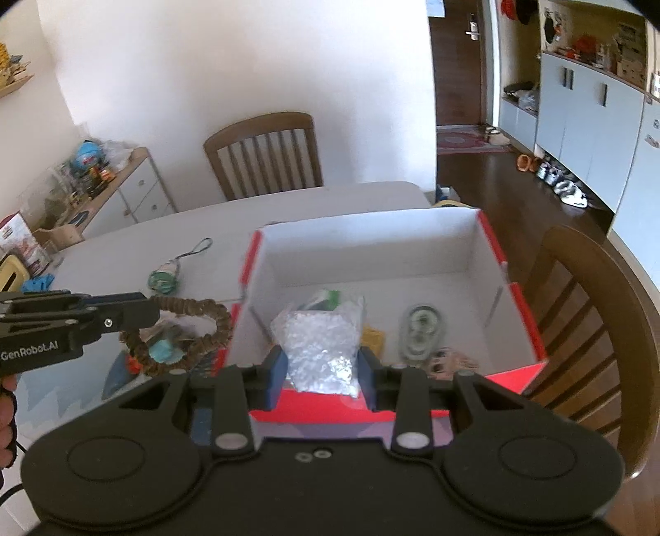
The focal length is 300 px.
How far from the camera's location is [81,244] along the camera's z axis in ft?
2.470

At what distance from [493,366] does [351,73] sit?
3.808 feet

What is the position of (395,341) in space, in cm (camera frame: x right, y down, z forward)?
(8.8, 7.2, 36.2)

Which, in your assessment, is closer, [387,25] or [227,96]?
[387,25]

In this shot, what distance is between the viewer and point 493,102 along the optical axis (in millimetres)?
2229

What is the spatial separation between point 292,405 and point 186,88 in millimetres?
1299

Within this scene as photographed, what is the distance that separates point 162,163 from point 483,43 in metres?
2.854

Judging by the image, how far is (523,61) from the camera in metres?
1.825

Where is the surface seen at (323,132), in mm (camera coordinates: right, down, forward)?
(3, -634, 1204)

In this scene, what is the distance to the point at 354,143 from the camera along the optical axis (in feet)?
4.065

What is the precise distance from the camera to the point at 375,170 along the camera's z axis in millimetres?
1339

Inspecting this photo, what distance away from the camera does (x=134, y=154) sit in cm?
114.9

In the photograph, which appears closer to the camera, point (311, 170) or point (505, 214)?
point (311, 170)

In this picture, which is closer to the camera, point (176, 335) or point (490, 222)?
point (176, 335)

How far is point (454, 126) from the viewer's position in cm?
258.2

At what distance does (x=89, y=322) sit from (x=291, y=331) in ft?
0.346

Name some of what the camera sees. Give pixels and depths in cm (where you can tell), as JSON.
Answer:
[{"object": "box", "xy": [371, 243], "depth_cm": 39.1}, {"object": "bracelet", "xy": [198, 325]}]

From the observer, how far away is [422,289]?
0.407 metres
